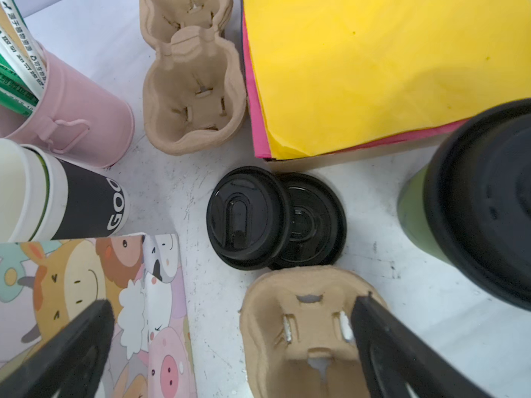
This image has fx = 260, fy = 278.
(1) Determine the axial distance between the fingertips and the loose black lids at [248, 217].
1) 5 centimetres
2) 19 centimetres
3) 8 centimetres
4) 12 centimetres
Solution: 4
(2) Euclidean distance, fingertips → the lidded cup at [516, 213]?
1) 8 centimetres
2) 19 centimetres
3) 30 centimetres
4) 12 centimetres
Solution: 4
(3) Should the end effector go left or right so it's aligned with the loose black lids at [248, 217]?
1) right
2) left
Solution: 1
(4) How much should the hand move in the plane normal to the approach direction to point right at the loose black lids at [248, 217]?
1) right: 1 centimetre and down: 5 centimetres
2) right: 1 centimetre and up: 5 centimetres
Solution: 1
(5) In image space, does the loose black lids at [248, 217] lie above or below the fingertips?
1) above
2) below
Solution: 1
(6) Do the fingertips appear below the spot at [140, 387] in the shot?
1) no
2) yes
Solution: 1
